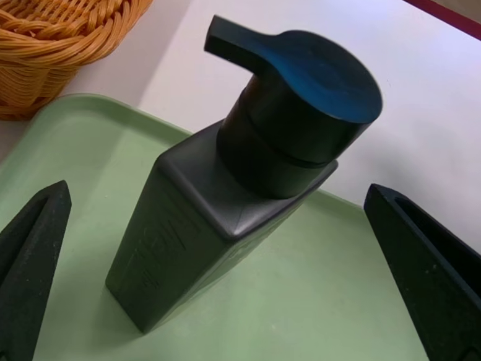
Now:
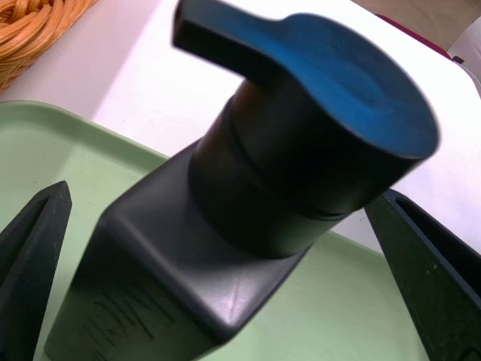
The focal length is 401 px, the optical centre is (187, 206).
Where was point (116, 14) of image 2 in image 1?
[154, 14]
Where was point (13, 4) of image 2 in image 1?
[87, 21]
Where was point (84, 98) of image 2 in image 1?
[130, 88]
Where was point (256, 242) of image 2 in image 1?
[262, 183]
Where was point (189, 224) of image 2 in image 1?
[217, 172]
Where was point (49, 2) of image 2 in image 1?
[111, 16]
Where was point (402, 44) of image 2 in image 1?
[428, 28]
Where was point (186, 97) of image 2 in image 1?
[216, 86]
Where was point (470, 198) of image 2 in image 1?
out of view
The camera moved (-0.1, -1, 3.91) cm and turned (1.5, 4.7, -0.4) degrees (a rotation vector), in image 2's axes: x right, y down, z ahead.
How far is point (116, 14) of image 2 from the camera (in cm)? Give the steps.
Same point in image 1: (154, 14)
Lens distortion: small
Without the rotation = (154, 14) rotated by (-1.5, -4.7, 0.4) degrees = (122, 25)
Parallax in y = 25 - 14 = 11 px
Pixels from centre = 25 - 206 = -181 px
Depth = (focal length * move down - pixels from centre * move ahead) / parallax = (401 * (-1) - (-181) * 3.91) / 11 = (-401 - (-707.71)) / 11 = 306.71 / 11 = 27.9 cm
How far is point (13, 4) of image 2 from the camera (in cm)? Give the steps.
Same point in image 1: (87, 21)
Lens distortion: small
Without the rotation = (87, 21) rotated by (-1.5, -4.7, 0.4) degrees = (54, 29)
Parallax in x = 54 - 13 = 41 px
Pixels from centre = 54 - 187 = -133 px
Depth = (focal length * move right - pixels from centre * move ahead) / parallax = (401 * (-0.1) - (-133) * 3.91) / 41 = (-40.1 - (-520.03)) / 41 = 479.93 / 41 = 11.7 cm
